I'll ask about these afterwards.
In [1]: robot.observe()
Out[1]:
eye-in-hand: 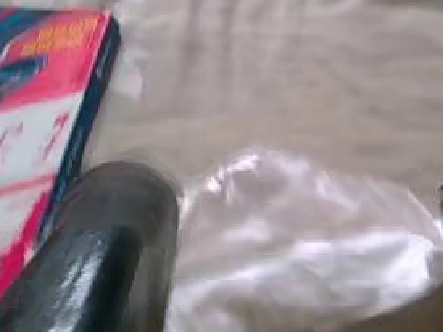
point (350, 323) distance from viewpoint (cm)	23.1
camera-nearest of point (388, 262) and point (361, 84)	point (388, 262)
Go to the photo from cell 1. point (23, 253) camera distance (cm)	26.4
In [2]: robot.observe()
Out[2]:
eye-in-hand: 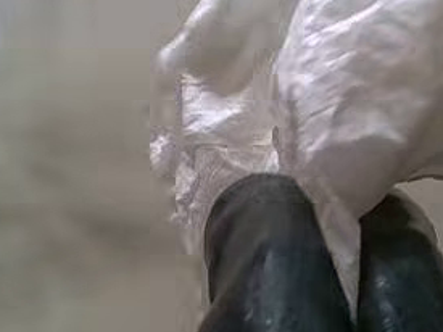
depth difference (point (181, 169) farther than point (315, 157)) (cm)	3.8
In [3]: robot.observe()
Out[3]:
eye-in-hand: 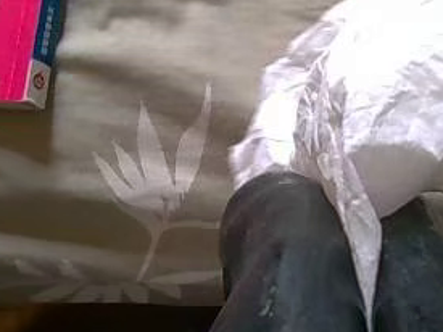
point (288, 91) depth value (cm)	9.7
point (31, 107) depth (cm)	26.4
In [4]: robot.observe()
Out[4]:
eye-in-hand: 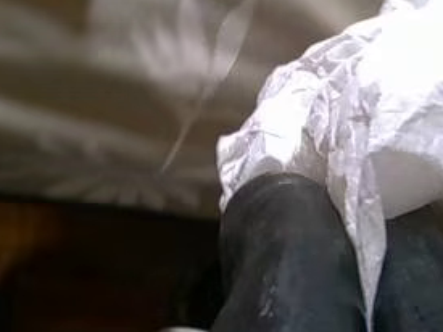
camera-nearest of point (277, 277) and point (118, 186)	point (277, 277)
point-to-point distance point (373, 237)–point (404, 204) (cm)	1.0
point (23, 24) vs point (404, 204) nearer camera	point (404, 204)
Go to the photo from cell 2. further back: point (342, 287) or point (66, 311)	point (66, 311)
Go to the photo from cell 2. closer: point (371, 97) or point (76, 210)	point (371, 97)
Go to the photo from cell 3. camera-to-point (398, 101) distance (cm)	7.3
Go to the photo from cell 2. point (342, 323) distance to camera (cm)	6.0
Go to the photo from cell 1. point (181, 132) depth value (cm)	30.6
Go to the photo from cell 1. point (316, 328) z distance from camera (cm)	22.5
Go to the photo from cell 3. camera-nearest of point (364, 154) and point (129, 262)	point (364, 154)
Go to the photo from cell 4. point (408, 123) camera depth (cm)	7.3
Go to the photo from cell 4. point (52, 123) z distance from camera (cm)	26.9
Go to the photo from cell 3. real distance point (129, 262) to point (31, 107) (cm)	7.8
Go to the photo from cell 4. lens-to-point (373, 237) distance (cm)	6.7
